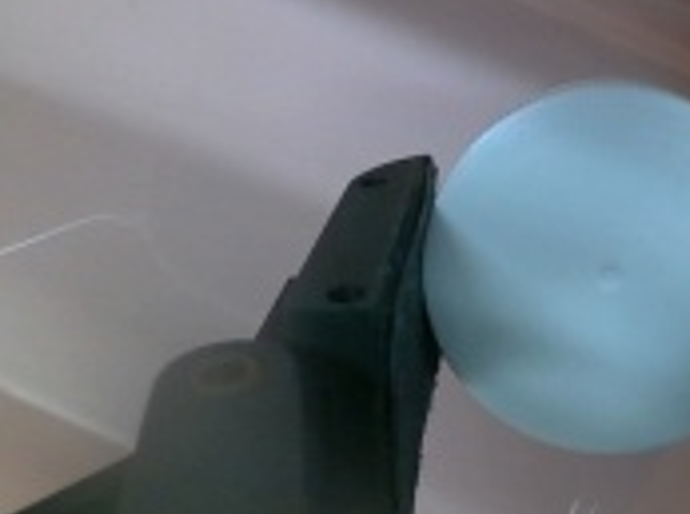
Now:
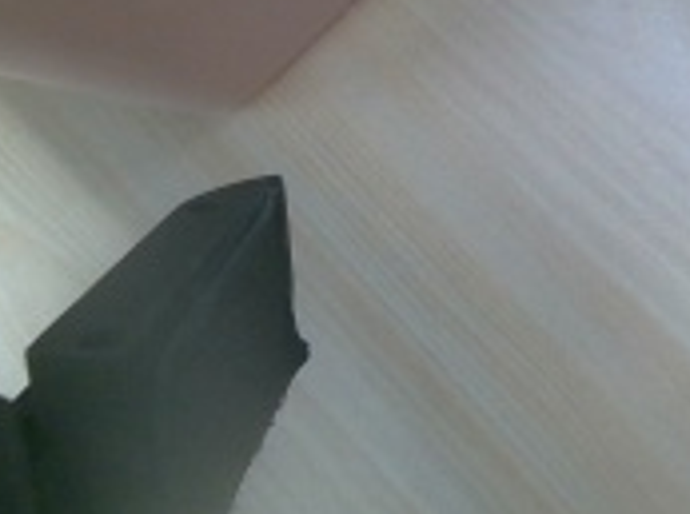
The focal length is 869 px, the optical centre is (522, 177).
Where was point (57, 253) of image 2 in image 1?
out of view
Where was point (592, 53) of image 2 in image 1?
out of view
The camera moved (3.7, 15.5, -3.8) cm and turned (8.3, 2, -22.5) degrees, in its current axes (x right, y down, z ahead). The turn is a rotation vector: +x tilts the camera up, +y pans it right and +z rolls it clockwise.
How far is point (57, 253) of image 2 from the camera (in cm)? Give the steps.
Same point in image 1: out of view, so can't triangulate
Depth ≈ 24.3 cm
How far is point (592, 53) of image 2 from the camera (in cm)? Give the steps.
Same point in image 1: out of view, so can't triangulate
Depth ≈ 23.5 cm
